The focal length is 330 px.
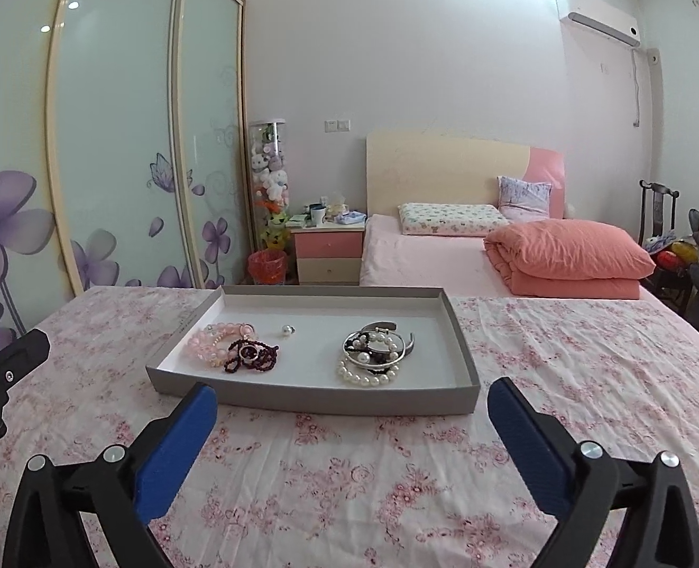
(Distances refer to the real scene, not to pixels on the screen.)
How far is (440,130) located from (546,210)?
0.922 meters

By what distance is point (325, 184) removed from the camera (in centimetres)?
223.1

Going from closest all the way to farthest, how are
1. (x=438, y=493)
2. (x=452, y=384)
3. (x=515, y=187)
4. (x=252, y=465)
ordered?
(x=438, y=493)
(x=252, y=465)
(x=452, y=384)
(x=515, y=187)

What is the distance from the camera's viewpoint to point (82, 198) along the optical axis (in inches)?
32.67

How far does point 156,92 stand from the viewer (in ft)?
3.722

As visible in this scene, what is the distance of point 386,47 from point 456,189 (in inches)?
44.22

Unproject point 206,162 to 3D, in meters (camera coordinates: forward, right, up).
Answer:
(1.663, -0.824, 0.704)

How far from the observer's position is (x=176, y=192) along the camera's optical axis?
4.707 feet

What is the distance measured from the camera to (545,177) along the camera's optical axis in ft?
6.428

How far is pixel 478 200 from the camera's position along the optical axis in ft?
6.853

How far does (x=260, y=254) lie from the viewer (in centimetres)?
214.2

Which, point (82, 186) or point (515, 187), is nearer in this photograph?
point (82, 186)

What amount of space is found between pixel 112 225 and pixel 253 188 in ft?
4.099

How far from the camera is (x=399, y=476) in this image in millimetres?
212

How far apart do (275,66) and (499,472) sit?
2499 millimetres

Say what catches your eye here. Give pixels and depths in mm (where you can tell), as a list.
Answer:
- dark red bead string [250,356]
- small pearl earring [289,330]: 393 mm
- pink bead bracelet [208,342]
- pearl bracelet [372,356]
- bed [459,263]: 1419 mm
- shallow grey tray [465,353]: 307 mm

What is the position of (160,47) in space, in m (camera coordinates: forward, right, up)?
(1.054, -0.908, 1.137)

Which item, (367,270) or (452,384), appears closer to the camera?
(452,384)
